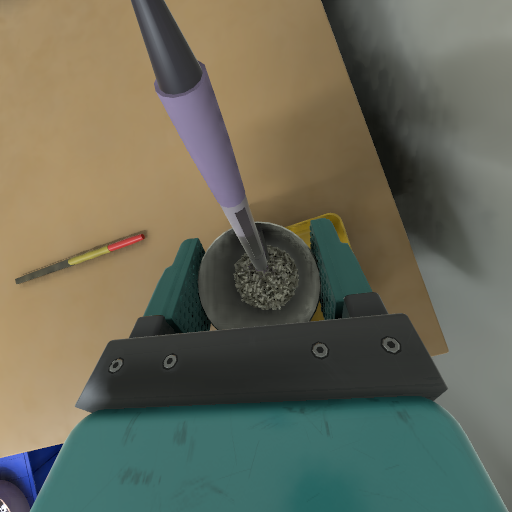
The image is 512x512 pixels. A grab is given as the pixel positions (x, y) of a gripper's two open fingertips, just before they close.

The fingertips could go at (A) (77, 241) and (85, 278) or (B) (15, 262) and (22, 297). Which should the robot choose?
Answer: A

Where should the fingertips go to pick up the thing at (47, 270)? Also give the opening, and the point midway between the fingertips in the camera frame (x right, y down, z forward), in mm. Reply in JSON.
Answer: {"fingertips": [[75, 247], [82, 272]], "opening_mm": 32, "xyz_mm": [-220, 5, 271]}

